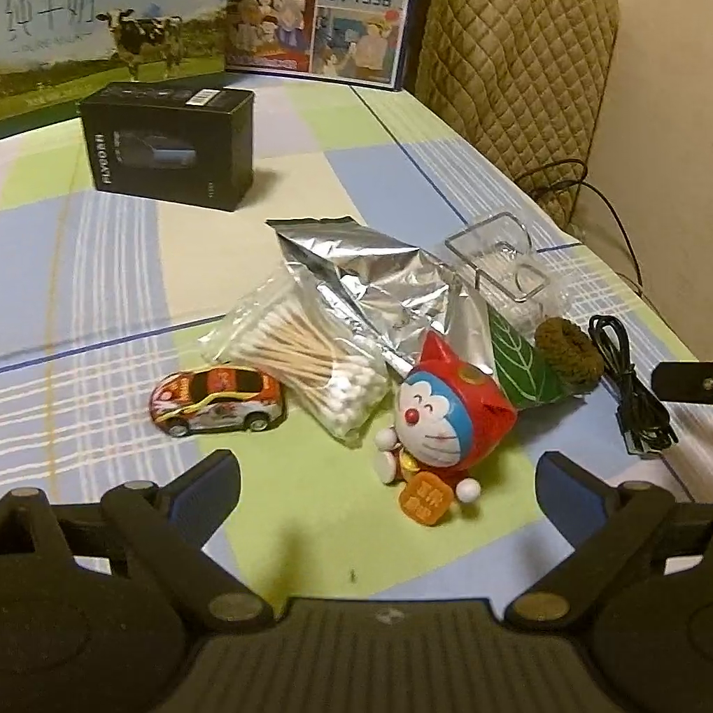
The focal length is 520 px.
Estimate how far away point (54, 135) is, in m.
0.41
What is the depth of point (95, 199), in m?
0.35
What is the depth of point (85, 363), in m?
0.25
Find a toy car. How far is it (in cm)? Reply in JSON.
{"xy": [221, 396], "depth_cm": 22.4}
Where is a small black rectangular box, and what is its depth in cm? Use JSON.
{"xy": [159, 140], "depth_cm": 31.9}
